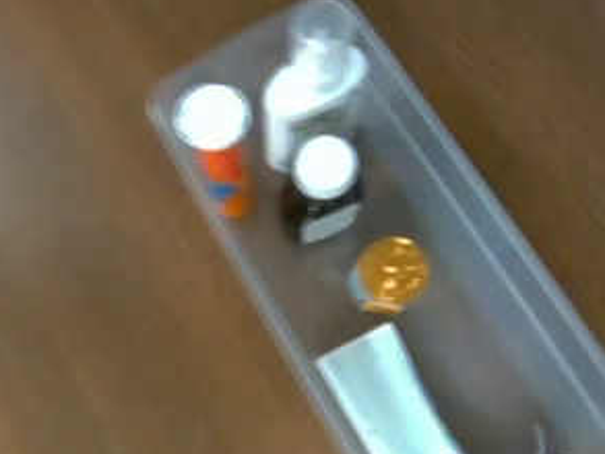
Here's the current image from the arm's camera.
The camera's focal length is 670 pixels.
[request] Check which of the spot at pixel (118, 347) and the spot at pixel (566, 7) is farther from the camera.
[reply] the spot at pixel (566, 7)
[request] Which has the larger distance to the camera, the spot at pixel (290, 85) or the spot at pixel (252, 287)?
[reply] the spot at pixel (252, 287)
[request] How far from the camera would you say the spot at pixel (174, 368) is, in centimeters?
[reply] 44.3 cm
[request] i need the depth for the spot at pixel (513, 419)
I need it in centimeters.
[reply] 44.6 cm
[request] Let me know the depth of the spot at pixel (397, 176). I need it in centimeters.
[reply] 46.5 cm
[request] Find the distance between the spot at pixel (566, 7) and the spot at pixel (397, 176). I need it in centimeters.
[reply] 18.6 cm
